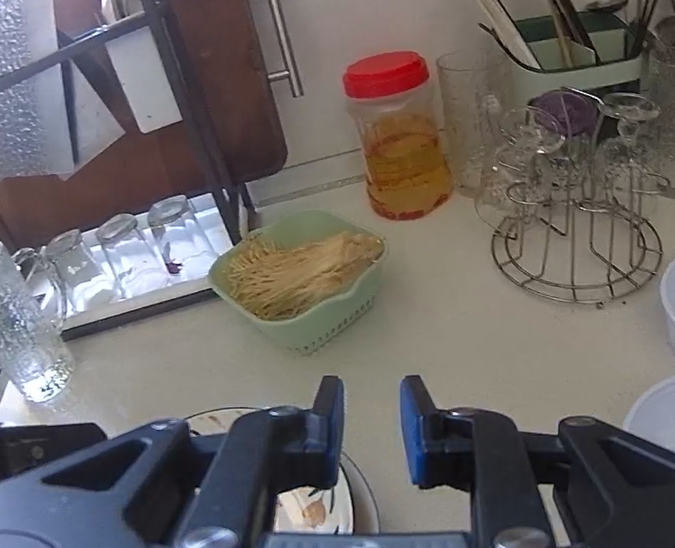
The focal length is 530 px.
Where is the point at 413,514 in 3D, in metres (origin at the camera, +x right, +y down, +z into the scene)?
(0.047, 0.157, 0.317)

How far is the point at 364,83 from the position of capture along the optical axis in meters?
0.514

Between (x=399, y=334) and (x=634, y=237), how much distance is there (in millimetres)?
253

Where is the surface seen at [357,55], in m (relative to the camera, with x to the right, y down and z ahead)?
(0.021, -0.249, 0.570)

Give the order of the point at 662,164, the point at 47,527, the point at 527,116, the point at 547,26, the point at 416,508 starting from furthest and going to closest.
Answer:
the point at 547,26 > the point at 662,164 > the point at 527,116 > the point at 416,508 > the point at 47,527

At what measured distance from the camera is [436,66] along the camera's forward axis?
20.52 inches

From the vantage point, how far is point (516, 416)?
356 mm

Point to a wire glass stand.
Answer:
[574, 219]

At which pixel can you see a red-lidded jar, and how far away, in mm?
(402, 140), 541 mm

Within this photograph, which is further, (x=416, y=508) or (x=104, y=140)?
(x=104, y=140)

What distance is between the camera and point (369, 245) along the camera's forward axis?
1.397 feet

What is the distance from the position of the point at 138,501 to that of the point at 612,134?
0.504m

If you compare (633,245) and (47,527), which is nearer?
(47,527)

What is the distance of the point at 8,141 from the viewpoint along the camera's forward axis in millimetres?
426

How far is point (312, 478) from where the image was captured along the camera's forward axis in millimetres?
94

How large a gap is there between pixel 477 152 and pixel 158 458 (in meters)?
0.525

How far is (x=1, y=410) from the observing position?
0.486m

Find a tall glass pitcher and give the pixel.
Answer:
(15, 319)

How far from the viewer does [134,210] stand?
1.868 ft

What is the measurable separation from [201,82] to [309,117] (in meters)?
0.147
